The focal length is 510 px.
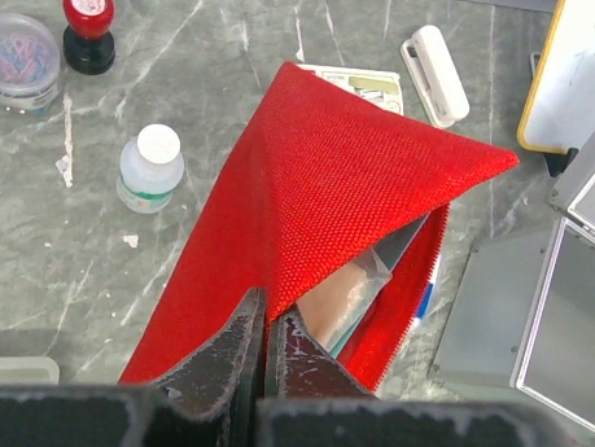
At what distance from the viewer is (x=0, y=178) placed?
0.393m

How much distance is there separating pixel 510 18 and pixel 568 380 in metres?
0.444

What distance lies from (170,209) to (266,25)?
0.216m

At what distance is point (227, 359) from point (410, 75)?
0.525m

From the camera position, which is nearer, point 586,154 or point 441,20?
point 586,154

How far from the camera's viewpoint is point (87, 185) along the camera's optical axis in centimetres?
41.6

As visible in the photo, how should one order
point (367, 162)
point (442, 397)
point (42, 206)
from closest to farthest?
point (367, 162)
point (42, 206)
point (442, 397)

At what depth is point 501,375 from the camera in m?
0.404

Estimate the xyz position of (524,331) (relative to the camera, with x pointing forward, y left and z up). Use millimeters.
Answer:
(411, -186, -88)

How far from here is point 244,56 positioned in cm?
49.6

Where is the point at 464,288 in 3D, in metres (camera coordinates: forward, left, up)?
(0.519, -0.171, -0.067)

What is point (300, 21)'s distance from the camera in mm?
529

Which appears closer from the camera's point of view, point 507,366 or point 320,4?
point 507,366

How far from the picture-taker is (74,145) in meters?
0.419

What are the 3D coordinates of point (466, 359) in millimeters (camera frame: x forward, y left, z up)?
(455, -152, -123)

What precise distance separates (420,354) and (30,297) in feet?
1.154

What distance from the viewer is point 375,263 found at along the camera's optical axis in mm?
188

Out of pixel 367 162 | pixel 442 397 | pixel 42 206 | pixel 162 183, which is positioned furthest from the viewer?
pixel 442 397

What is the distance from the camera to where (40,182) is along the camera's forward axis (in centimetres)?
40.4

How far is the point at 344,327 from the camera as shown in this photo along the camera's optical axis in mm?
191

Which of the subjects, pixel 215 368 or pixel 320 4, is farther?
pixel 320 4

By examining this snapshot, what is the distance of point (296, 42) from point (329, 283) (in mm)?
393

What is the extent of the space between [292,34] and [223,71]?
89 mm
